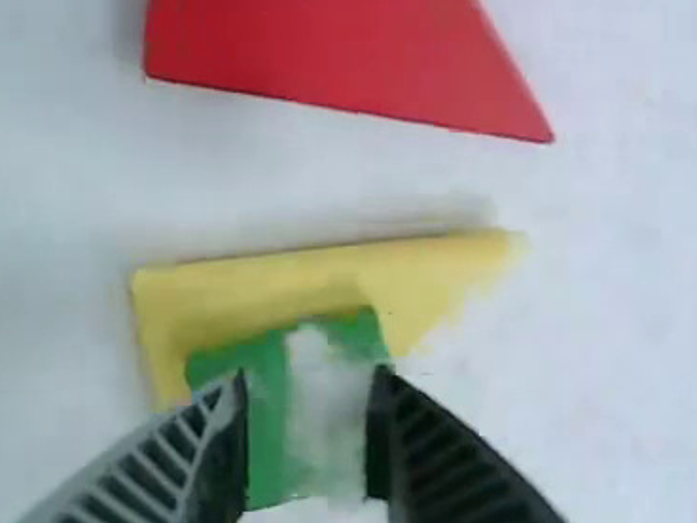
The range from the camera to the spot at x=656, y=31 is 14 cm.
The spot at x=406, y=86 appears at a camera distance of 14 cm.
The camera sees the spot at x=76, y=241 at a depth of 15 cm.
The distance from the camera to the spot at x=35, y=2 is 13 cm.
